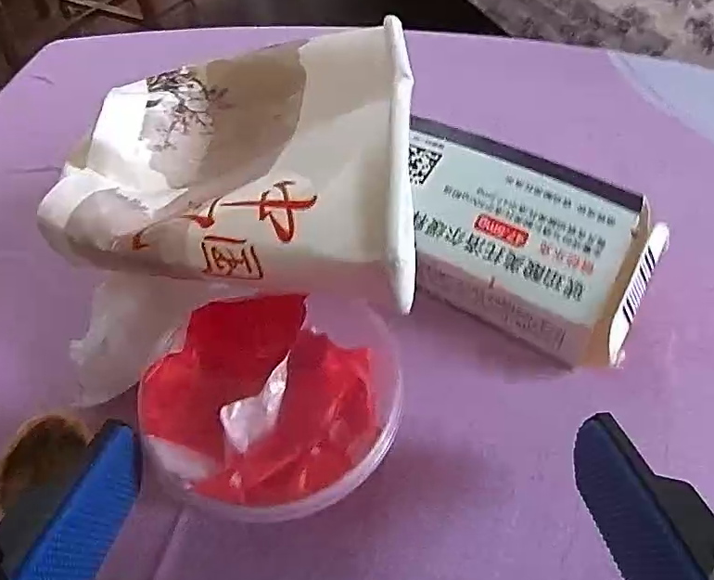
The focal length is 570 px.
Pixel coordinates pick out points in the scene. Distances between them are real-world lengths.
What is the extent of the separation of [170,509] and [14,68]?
4.655 ft

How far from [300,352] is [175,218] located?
0.124 ft

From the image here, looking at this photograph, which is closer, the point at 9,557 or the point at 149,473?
the point at 9,557

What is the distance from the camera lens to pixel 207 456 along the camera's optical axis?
106 millimetres

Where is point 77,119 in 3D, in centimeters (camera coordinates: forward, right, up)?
(23.9, -13.3, 8.0)

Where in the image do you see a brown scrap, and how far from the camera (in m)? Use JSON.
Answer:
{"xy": [39, 453], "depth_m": 0.125}

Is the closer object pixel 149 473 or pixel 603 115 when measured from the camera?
pixel 149 473

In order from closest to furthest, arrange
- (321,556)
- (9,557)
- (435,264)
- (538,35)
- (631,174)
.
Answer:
(9,557)
(321,556)
(435,264)
(631,174)
(538,35)

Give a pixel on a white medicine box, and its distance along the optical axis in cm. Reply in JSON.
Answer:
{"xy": [530, 252], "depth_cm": 13.8}

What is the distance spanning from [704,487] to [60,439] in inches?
6.28

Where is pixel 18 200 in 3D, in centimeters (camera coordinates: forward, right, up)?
(20.8, -14.3, 3.6)

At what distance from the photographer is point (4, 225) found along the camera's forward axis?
0.654ft

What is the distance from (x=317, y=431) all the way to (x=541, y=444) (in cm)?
5.6

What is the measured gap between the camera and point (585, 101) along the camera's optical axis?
0.205 meters

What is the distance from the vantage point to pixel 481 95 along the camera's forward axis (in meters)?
0.212

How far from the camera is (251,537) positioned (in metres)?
0.122

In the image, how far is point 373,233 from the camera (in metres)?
0.093

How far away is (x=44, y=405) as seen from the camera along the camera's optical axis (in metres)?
0.148

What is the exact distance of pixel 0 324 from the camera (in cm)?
16.9
